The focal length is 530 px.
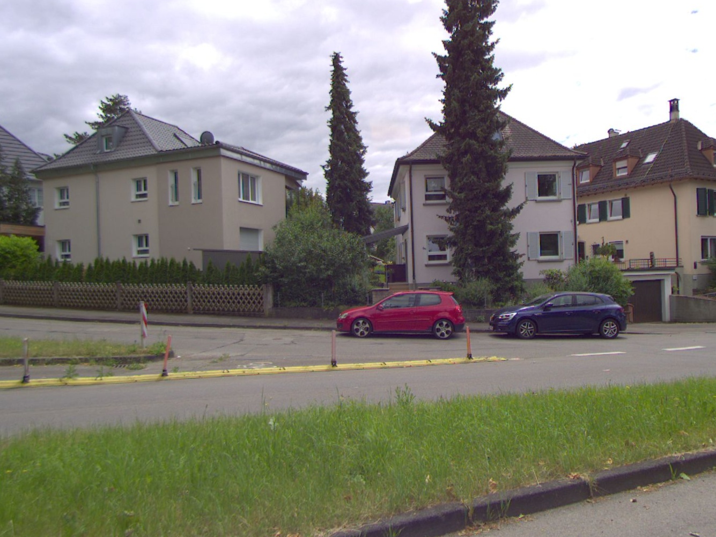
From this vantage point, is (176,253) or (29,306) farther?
(176,253)

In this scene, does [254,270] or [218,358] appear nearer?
[218,358]

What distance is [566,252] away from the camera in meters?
25.2

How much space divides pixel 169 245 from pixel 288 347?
654 inches

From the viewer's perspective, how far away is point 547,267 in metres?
22.0

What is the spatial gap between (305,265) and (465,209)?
274 inches

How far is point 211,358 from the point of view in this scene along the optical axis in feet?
36.5

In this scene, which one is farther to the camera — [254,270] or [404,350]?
[254,270]

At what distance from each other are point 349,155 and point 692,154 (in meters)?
21.9

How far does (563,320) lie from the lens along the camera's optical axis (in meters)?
16.3

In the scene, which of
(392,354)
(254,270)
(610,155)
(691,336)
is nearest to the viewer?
(392,354)

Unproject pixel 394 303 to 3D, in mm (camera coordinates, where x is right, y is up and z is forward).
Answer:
(1162, -1081, 16658)

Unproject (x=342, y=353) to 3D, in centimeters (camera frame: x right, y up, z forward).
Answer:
(-34, -183, 1182)

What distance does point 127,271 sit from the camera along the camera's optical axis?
903 inches

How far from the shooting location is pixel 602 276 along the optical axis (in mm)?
20243

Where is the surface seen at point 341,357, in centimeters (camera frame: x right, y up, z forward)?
(-34, -183, 1138)

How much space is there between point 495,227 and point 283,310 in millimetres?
9367

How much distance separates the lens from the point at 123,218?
28527mm

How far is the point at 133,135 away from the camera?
29.1 metres

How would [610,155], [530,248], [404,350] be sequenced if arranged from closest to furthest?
[404,350] → [530,248] → [610,155]

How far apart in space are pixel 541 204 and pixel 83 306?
2088 cm

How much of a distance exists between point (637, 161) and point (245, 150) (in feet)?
84.1

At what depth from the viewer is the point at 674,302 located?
2564 cm
